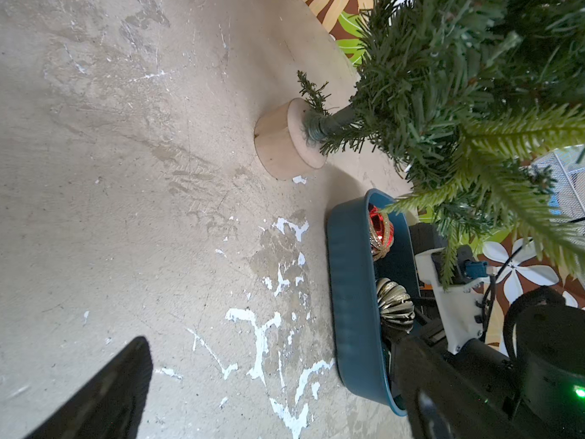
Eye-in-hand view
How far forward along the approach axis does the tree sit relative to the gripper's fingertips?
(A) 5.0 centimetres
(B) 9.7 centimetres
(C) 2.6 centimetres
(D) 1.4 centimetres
B
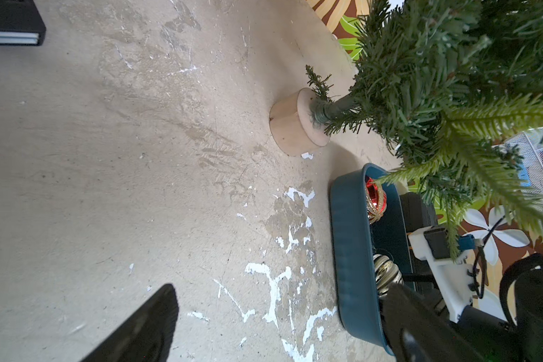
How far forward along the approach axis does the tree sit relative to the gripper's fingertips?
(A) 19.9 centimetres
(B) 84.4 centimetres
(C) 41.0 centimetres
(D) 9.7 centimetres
D
